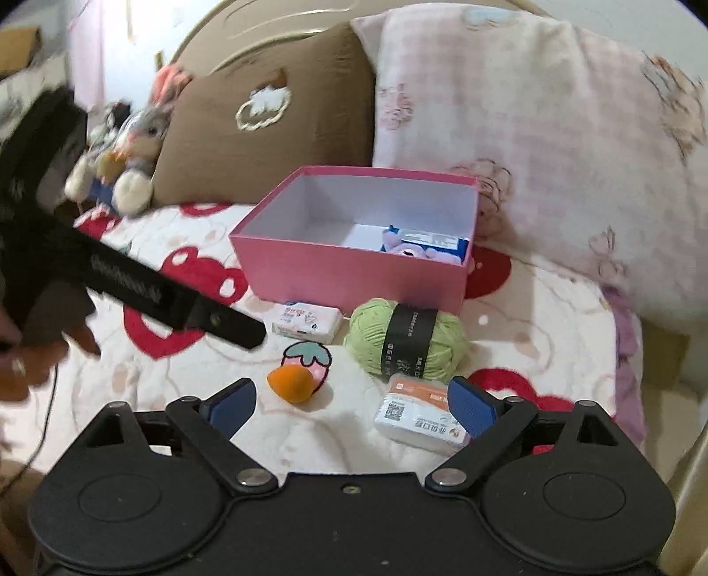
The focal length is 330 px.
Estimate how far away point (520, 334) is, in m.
0.344
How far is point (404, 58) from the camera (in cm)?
36.8
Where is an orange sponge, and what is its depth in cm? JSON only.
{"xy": [294, 383], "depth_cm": 31.1}
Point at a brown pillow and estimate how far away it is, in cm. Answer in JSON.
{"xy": [266, 111], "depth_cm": 51.9}
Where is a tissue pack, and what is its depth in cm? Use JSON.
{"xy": [305, 321], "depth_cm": 38.5}
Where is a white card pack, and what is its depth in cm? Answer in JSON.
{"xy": [421, 419], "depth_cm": 26.9}
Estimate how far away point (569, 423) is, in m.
0.071
